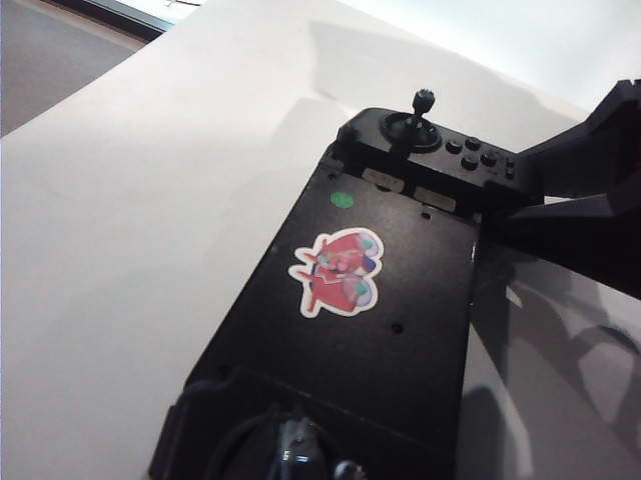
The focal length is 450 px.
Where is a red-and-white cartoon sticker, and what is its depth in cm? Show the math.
Pixel: (342, 265)
Endpoints: (290, 274), (380, 270)
Apparent span = √((380 - 290)² + (274 - 270)²) = 90 px
Physical span ≈ 3.5 cm
Distance = focal length · physical span / apparent span = 450 · 3.5 / 90 = 17.5 cm
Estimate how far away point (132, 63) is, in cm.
26.8
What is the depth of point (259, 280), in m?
0.157
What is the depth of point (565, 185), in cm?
24.1
